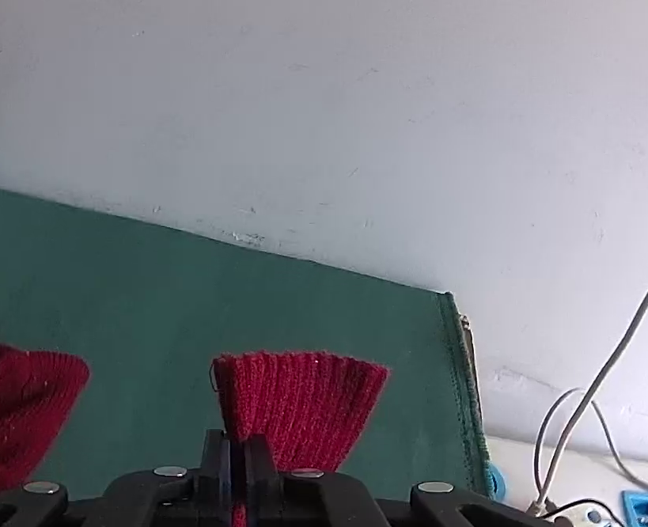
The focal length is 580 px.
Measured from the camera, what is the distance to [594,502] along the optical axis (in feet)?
1.546

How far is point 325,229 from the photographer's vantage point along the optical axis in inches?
20.63

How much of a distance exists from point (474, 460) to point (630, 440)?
0.387m

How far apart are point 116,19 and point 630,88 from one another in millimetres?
443

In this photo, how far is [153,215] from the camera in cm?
52.3

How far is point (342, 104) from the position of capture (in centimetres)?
47.3

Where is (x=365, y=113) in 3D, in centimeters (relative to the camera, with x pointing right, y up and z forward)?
(3.6, 12.3, 47.5)

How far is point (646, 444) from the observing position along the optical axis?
2.021 feet

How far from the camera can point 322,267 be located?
52.5cm

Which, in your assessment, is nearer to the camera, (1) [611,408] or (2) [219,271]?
(2) [219,271]

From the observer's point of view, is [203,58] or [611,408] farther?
[611,408]

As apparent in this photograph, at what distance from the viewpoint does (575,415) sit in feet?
1.853

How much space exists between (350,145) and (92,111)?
22.8 centimetres

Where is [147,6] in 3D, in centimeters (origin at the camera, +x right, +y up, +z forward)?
(-13.9, 21.4, 43.6)

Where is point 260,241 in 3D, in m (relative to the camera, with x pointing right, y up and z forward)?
(-0.057, 0.020, 0.531)

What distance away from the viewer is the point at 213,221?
1.720 feet

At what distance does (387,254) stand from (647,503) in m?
0.381

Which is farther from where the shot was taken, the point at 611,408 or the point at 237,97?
the point at 611,408

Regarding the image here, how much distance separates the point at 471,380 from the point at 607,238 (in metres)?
0.212

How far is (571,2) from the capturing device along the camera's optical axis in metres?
0.421

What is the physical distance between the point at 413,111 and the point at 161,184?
0.229 metres
